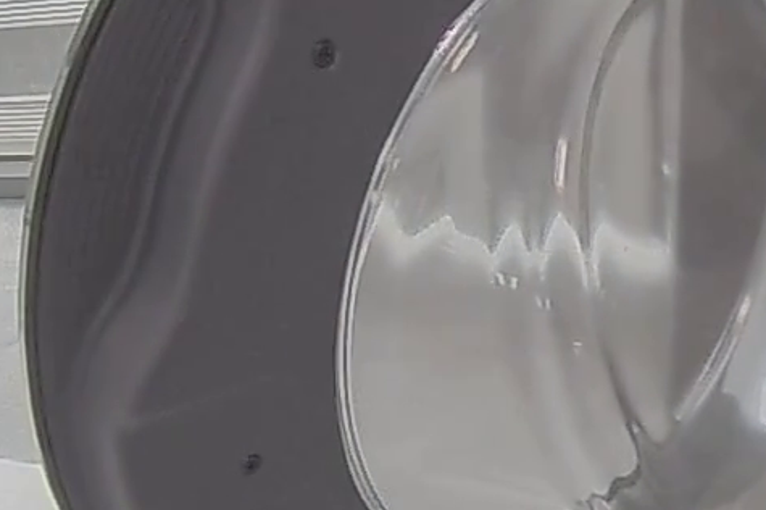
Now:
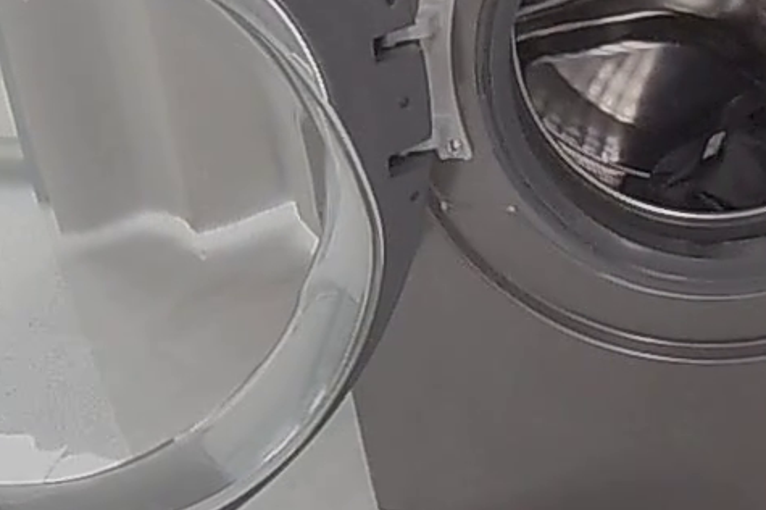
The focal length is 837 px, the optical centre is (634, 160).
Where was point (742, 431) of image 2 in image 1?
out of view
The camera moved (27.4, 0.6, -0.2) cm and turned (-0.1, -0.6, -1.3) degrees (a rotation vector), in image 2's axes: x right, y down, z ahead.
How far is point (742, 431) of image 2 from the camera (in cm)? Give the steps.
Same point in image 1: out of view, so can't triangulate
Depth ≈ 68.9 cm
